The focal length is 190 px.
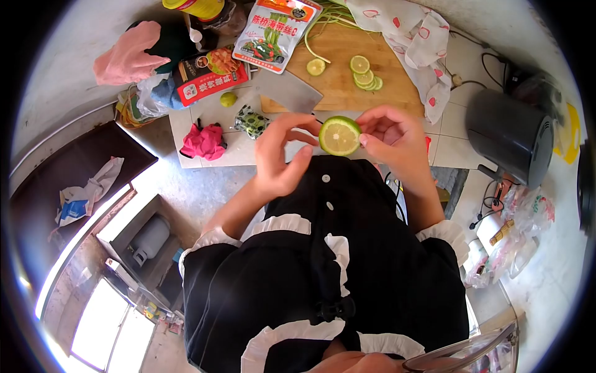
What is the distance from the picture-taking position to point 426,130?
493mm

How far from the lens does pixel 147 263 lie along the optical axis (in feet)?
5.627

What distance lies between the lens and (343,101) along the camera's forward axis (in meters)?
0.461

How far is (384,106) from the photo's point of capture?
0.190 metres

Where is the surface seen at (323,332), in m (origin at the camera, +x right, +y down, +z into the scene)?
(0.018, 0.130, 0.135)

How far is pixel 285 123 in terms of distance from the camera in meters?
0.198

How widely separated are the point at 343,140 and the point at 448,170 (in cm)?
82.7

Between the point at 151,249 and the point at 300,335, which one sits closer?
the point at 300,335

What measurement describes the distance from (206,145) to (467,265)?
4.579ft

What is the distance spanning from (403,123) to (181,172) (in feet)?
6.147

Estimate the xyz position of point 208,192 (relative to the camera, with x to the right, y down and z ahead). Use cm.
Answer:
(-95.0, 4.4, 173.2)

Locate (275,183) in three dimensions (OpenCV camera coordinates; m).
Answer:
(-0.034, -0.006, 0.228)

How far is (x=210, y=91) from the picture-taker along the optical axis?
40.2 cm

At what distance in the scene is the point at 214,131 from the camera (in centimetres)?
49.9

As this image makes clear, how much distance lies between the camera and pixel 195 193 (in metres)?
1.755

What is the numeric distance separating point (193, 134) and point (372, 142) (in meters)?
0.541

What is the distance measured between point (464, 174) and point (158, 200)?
2.672 m

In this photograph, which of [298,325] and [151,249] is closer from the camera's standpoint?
[298,325]

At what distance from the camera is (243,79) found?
437 millimetres

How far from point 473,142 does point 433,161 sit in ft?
0.606
